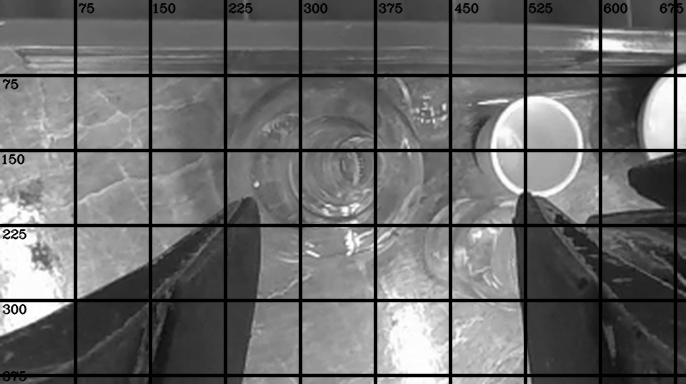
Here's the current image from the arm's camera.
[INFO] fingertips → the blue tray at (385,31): 129 millimetres.
